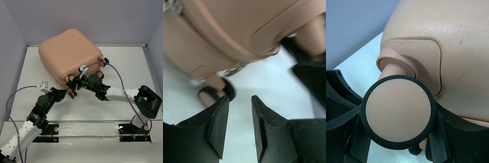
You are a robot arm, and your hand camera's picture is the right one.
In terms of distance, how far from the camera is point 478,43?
9.6cm

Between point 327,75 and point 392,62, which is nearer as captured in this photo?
point 392,62

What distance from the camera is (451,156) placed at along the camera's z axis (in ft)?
0.226

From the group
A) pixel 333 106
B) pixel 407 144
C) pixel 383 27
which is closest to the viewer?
pixel 407 144

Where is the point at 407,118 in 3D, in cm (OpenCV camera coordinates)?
(0.0, 2.5, 9.0)

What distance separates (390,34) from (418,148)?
226mm

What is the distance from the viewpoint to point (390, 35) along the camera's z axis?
0.418ft

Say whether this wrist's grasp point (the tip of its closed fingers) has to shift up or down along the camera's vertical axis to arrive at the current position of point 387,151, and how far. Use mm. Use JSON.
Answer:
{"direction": "down", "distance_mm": 136}

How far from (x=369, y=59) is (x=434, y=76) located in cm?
41.2

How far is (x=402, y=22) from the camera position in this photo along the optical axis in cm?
12.3

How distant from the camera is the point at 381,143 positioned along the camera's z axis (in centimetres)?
8.6

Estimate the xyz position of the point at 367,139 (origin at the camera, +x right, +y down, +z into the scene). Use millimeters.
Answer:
(-33, 48, 109)

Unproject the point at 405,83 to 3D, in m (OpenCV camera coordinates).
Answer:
(-0.001, 0.002, 0.098)

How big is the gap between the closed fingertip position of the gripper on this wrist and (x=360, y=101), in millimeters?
99

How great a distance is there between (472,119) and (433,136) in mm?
52

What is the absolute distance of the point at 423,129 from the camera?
8.8 centimetres

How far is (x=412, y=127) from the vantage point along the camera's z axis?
8.8 centimetres

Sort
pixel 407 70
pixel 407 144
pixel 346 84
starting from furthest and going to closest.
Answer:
pixel 346 84
pixel 407 70
pixel 407 144

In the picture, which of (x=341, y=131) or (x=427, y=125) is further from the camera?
(x=427, y=125)

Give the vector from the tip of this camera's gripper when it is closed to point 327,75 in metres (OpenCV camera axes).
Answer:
(-0.117, -0.030, 0.058)

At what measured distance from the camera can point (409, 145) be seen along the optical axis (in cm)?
8.5

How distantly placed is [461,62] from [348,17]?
1.664 ft

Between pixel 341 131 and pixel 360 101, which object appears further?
pixel 360 101

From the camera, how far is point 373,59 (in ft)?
1.587

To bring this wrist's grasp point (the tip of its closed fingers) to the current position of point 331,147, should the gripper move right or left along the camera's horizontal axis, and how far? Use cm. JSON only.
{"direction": "left", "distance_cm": 2.6}

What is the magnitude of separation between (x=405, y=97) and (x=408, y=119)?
1.5 cm

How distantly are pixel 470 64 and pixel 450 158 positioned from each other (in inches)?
2.59
